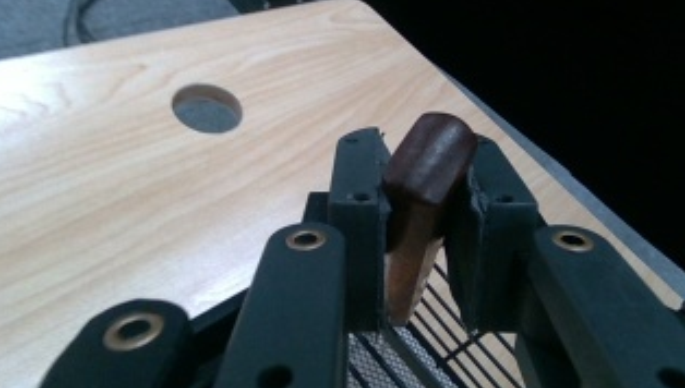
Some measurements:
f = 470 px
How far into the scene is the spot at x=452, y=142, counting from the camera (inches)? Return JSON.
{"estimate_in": 3.5}
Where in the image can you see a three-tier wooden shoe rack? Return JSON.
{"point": null}
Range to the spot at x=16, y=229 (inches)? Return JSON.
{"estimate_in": 10.1}
